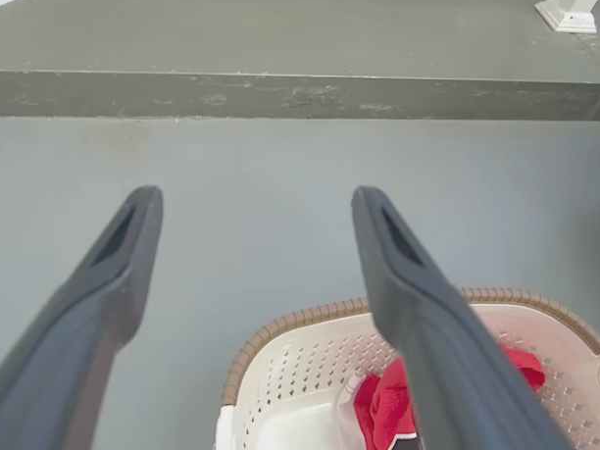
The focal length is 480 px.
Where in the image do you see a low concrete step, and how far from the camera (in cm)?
[242, 92], 60.8 cm

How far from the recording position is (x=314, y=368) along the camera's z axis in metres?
0.411

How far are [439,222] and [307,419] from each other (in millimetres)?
277

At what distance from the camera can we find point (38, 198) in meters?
0.523

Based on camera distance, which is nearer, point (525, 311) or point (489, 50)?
point (525, 311)

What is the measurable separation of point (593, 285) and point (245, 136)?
17.30 inches

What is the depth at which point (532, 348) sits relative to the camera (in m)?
0.421

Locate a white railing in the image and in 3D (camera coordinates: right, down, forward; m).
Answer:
(576, 5), at (0.416, -0.331, 0.737)

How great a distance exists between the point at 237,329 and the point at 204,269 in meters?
0.074

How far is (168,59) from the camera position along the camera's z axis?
1.916 ft

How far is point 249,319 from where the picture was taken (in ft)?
1.614

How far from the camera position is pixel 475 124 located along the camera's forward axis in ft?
2.321

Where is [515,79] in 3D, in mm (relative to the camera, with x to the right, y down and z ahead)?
(287, -196, 663)

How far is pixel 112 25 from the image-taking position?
608mm

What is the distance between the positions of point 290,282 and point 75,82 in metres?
0.360

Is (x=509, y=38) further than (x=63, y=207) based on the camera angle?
Yes

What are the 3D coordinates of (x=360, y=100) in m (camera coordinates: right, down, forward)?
(0.080, -0.168, 0.648)

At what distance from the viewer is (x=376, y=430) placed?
39.9 cm

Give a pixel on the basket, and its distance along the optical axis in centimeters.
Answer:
(290, 388), 42.6 centimeters
